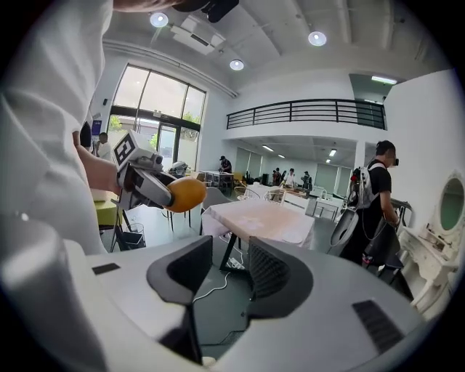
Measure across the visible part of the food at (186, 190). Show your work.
Actual span ≈ 6.4 cm
Endpoints: (186, 176), (186, 211)
Span in the image = 211 - 176 = 35 px
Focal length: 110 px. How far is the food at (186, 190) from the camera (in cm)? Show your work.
Depth = focal length × actual span / span in the image = 110 × 6.4 / 35 = 20.1 cm
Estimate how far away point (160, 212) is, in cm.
204.0
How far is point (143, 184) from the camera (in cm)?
15.3
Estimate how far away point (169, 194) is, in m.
0.16
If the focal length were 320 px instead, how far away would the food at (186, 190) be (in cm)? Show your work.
Depth = focal length × actual span / span in the image = 320 × 6.4 / 35 = 58.5 cm
